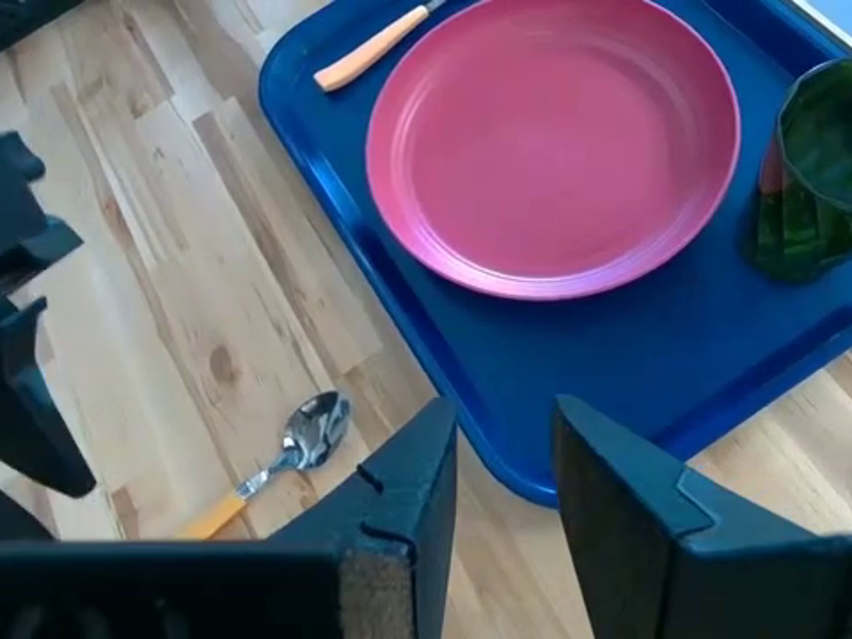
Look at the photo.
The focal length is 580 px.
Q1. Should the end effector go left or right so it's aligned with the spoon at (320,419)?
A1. Confirmed: left.

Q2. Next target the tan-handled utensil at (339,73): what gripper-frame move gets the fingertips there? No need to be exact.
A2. To get to the tan-handled utensil at (339,73): 0.11 m left, 0.08 m up and 0.42 m forward.

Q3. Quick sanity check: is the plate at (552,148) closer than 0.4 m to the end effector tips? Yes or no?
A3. yes

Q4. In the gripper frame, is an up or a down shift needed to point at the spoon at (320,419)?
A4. In gripper coordinates, the vertical direction toward the spoon at (320,419) is down.

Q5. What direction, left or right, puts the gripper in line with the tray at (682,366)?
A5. The tray at (682,366)? right.

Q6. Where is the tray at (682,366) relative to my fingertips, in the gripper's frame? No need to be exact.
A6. In the tool frame, the offset from the fingertips to the tray at (682,366) is 0.13 m right, 0.10 m down and 0.24 m forward.

